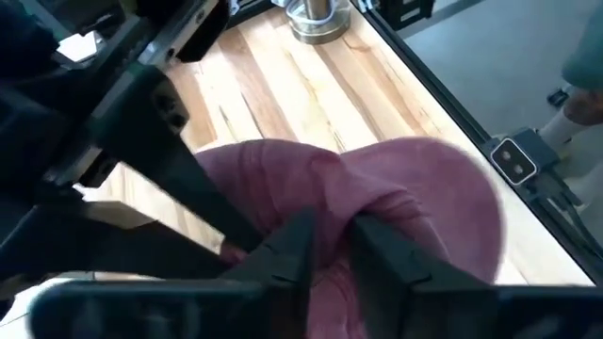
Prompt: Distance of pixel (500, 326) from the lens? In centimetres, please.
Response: 3.6

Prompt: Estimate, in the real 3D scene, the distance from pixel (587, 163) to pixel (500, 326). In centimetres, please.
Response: 137.3

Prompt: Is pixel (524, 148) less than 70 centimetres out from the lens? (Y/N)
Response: Y

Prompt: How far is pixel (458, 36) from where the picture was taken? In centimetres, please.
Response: 143.3

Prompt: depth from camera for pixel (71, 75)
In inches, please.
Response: 3.9

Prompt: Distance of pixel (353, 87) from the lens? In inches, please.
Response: 16.9

